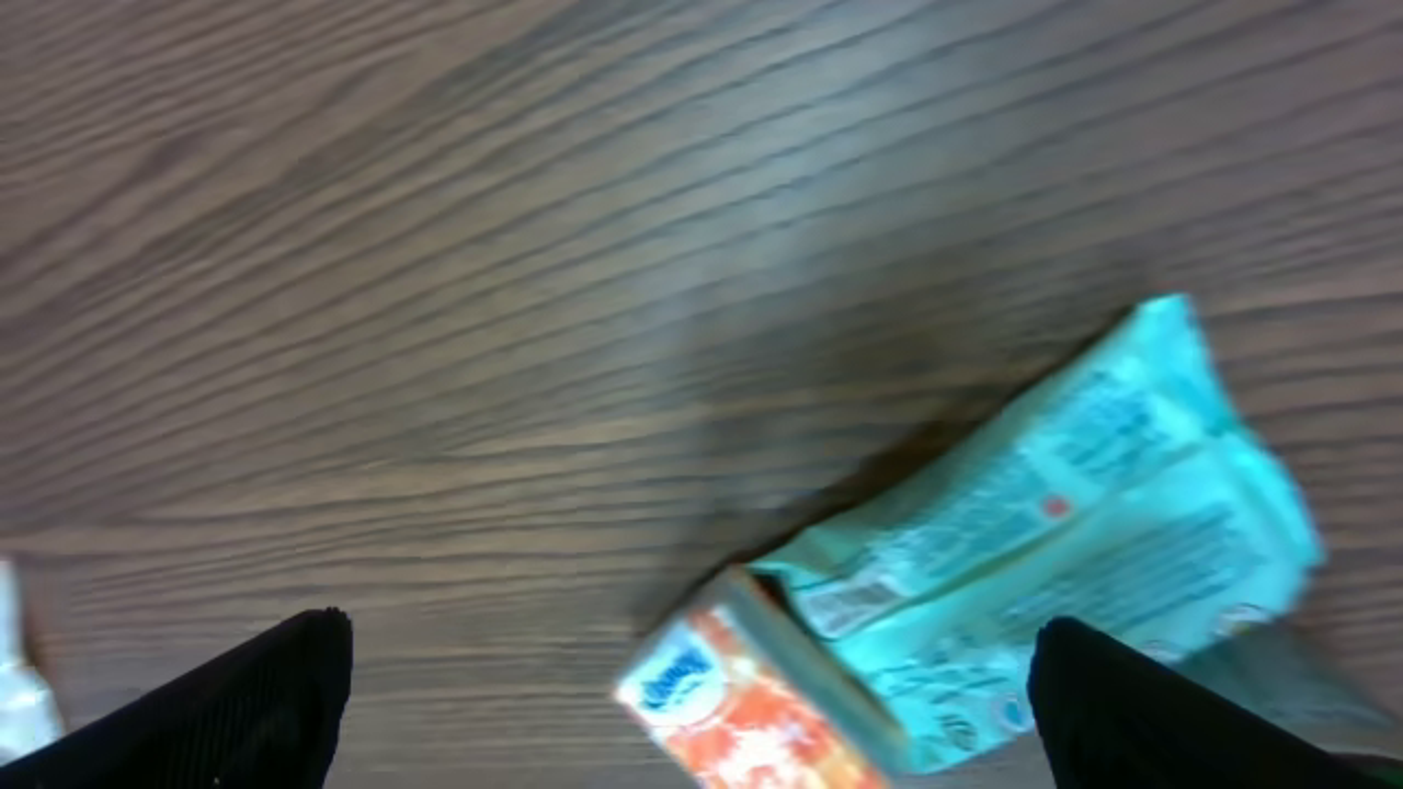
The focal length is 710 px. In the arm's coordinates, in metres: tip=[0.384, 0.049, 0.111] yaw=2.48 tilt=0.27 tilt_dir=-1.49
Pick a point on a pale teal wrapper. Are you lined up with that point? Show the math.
Pale teal wrapper: at (1108, 513)
Where the gripper would land: (770, 420)
Error right in the picture ≈ 0.083 m
Error up in the picture ≈ -0.011 m
Picture right, in the arm's axes = (cos(yaw), sin(yaw)) = (cos(2.48), sin(2.48)) = (-0.789, 0.614)
Picture up, in the arm's axes = (-sin(yaw), cos(yaw)) = (-0.614, -0.789)
Move = error right × picture right + error up × picture up = 0.083 × (-0.789, 0.614) + (-0.011) × (-0.614, -0.789) = (-0.059, 0.060) m
Target = tip + move = (0.384, 0.049) + (-0.059, 0.060) = (0.325, 0.109) m
Length of the move = √((-0.059)² + 0.060²) = 0.084 m
Lined up (within 0.02 m)? 0.084 ≥ 0.02, so no
